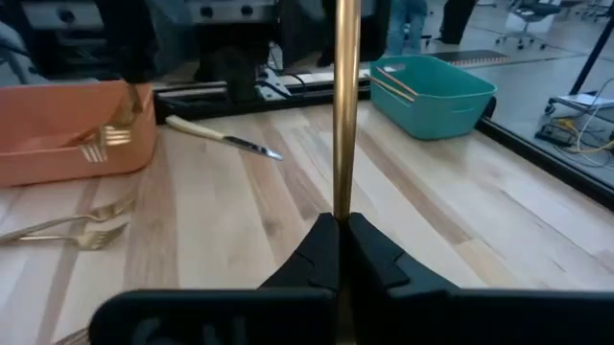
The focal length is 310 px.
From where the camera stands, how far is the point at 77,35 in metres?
0.15

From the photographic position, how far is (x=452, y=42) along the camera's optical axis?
183.24 inches

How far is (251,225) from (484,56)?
15.855 ft

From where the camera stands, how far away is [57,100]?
453 millimetres

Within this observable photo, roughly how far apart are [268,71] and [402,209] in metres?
0.44

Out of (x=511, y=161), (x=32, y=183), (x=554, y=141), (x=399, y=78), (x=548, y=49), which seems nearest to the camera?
(x=32, y=183)

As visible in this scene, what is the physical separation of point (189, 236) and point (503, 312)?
327 mm

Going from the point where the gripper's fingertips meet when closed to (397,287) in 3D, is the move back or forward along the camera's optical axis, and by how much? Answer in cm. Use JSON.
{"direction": "back", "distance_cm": 5.0}

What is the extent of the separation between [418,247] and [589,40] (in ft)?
17.36

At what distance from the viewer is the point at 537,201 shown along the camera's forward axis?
386 millimetres

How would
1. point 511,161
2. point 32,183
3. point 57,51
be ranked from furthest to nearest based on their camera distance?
point 511,161, point 32,183, point 57,51

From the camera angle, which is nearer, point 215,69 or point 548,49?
point 215,69

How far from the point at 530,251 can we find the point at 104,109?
59.5 cm

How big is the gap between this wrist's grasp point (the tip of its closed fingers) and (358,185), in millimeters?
298

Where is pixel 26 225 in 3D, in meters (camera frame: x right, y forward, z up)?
(-0.303, 0.326, -0.056)

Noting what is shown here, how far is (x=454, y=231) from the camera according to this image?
0.34m

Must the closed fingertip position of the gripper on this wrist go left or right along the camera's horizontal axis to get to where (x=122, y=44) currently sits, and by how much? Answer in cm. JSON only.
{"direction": "left", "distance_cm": 10.2}

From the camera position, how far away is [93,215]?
0.34 meters

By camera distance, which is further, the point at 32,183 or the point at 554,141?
the point at 554,141

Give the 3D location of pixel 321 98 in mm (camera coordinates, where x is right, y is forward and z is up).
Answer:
(17, 610, 146)

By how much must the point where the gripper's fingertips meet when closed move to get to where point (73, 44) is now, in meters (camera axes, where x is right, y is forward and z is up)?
(-0.127, 0.041, 0.081)

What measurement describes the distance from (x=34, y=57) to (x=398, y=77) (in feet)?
1.98

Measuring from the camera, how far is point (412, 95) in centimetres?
48.6

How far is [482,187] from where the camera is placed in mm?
409

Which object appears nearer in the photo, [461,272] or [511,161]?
[461,272]

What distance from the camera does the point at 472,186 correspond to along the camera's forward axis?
16.09 inches

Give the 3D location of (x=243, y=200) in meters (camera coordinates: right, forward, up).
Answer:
(-0.083, 0.372, -0.033)
